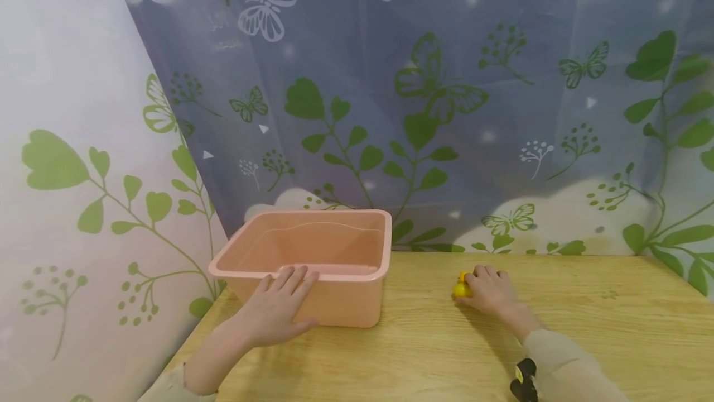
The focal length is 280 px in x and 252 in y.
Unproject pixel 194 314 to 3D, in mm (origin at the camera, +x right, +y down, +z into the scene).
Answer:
(-337, 262, 584)

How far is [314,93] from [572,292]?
26.56 inches

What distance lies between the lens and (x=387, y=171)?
0.608 m

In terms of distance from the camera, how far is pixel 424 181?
2.001 ft

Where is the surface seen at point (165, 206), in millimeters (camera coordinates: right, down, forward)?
(-362, 12, 532)

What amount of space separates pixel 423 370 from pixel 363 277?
0.635ft

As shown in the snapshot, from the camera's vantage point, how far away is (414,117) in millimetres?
538

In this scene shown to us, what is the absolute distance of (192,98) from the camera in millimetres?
597

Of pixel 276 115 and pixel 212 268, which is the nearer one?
pixel 212 268

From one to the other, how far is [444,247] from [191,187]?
0.598 metres

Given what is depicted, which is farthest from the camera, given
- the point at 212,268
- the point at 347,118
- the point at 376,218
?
the point at 376,218

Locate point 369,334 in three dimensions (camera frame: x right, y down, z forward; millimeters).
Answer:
(23, 280, 531)

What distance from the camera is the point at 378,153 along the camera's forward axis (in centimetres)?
58.6

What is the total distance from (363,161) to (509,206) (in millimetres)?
339

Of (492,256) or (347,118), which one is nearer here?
(347,118)

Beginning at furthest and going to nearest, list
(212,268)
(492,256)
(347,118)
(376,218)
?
(492,256) → (376,218) → (347,118) → (212,268)

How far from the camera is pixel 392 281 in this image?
641 millimetres

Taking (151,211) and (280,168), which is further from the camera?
(280,168)

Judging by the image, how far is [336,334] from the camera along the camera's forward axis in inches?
21.07

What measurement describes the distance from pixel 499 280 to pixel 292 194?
0.479m

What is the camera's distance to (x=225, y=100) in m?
0.578

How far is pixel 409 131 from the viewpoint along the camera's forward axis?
0.554m

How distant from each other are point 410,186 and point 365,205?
4.63 inches
